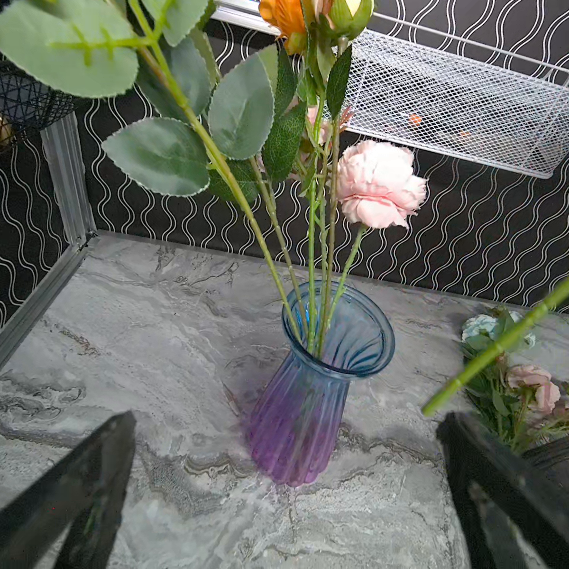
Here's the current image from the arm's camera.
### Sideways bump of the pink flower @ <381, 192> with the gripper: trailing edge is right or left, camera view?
left

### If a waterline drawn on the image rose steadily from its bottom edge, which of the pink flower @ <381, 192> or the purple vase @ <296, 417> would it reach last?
the pink flower

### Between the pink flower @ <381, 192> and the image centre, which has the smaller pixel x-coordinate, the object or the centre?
the centre

